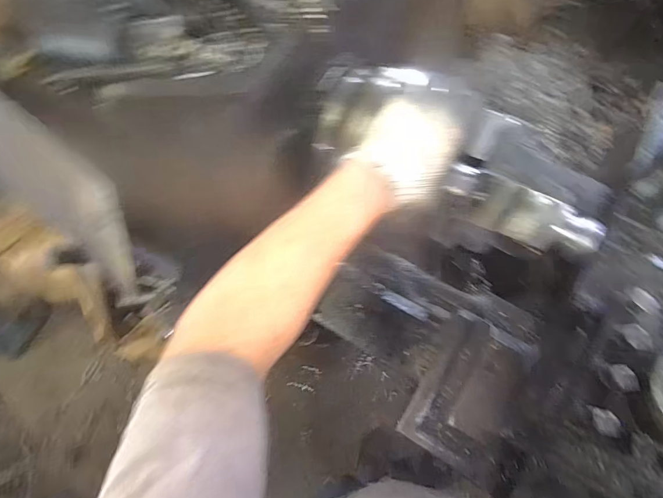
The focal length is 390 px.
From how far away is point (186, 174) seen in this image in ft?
1.394

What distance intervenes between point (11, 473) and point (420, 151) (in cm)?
171.1

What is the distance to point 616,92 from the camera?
1429 millimetres

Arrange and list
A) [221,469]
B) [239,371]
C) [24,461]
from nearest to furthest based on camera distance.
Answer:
[221,469] → [239,371] → [24,461]

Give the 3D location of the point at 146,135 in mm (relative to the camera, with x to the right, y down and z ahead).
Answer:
(-182, -112, 407)

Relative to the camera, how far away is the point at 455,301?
611mm

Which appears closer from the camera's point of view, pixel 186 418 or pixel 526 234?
pixel 186 418

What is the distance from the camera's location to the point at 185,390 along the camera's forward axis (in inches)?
10.68

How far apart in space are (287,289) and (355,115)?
24.5 centimetres

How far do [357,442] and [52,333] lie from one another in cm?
119.6

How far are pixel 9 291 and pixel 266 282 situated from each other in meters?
1.694

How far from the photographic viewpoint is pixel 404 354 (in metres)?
0.650

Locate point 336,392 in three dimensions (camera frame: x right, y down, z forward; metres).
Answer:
(0.020, 0.508, 1.361)

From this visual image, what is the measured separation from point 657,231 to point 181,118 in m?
0.635

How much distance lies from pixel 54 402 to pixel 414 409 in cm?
151.1

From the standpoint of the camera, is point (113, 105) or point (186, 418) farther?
point (113, 105)

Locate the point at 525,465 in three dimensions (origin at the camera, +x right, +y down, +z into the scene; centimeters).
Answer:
(25.1, 28.0, 47.5)

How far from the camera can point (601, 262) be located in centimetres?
53.2

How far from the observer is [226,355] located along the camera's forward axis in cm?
29.1

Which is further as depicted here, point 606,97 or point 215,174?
point 606,97

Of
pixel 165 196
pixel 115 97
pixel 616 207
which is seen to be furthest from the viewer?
pixel 616 207

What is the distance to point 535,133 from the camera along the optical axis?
1.093 m

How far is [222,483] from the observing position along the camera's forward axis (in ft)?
0.774
